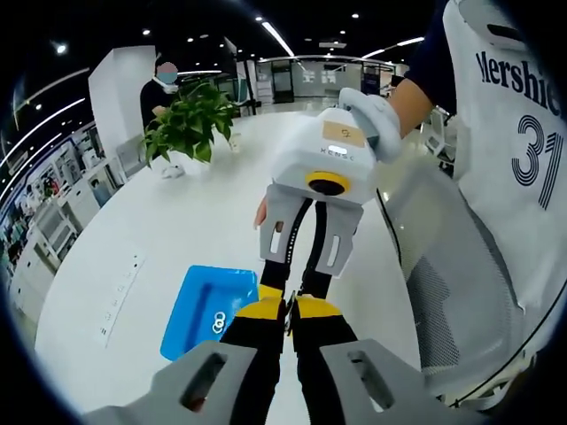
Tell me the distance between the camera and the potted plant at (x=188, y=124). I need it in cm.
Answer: approximately 48.2 cm
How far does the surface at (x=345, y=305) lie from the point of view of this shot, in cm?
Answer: approximately 26.3 cm
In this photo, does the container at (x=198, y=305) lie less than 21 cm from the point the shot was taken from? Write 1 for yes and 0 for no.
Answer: 0
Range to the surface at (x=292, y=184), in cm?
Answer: approximately 11.7 cm
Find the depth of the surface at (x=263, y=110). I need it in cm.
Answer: approximately 545.1 cm
